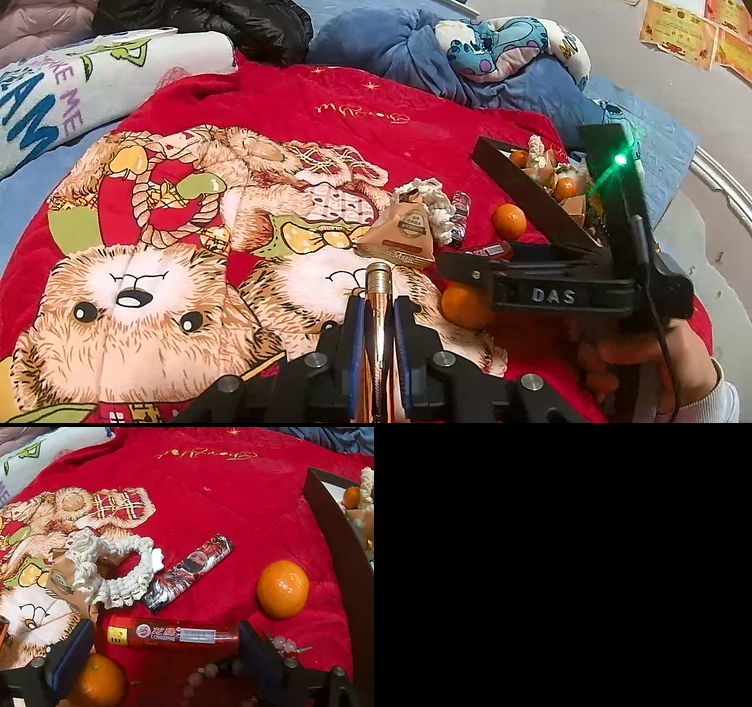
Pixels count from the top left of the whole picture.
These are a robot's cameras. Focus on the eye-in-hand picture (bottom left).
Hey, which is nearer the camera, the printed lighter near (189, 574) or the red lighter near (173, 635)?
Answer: the red lighter
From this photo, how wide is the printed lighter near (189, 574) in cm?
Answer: 1.8 cm
